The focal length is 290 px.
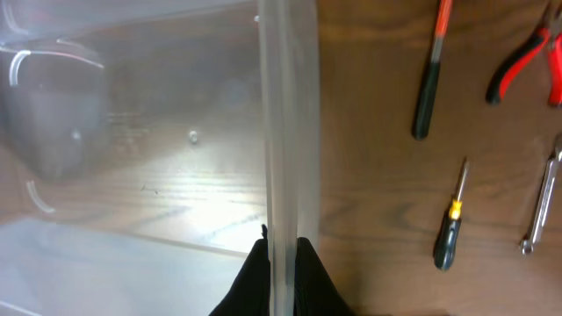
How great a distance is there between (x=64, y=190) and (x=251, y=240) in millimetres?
213

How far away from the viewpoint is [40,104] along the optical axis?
273mm

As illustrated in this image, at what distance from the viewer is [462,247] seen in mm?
382

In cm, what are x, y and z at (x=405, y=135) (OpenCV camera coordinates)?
(14.2, -2.4, 31.7)

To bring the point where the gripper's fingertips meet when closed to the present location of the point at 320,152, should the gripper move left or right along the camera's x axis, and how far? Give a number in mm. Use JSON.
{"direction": "right", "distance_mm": 46}

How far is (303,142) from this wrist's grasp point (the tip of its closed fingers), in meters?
0.221

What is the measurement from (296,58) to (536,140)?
11.93 inches

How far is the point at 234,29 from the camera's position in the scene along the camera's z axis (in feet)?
0.869

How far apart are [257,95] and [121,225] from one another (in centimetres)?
21.6

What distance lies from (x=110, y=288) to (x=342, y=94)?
0.366 metres

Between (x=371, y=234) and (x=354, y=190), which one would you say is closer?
(x=354, y=190)

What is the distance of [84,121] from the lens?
0.926 ft

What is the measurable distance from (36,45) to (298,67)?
240 mm

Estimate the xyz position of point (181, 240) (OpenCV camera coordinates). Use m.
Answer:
(-0.116, 0.099, 0.339)

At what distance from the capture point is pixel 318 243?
14.11 inches

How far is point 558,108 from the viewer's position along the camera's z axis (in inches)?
12.65

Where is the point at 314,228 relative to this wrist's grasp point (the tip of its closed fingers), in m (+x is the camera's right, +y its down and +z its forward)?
(0.045, 0.053, 0.255)

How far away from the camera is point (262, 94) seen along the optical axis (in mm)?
285

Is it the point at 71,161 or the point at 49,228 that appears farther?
the point at 49,228

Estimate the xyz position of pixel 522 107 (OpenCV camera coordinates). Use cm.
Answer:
(27.4, -5.5, 31.7)

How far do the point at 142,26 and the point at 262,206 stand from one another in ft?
0.718

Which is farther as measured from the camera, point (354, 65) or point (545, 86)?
point (545, 86)

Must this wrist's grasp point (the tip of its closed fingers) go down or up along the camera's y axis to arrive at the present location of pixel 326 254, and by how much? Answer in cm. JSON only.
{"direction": "down", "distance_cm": 9.0}

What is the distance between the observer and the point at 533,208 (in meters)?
0.368

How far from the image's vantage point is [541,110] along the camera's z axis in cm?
32.0
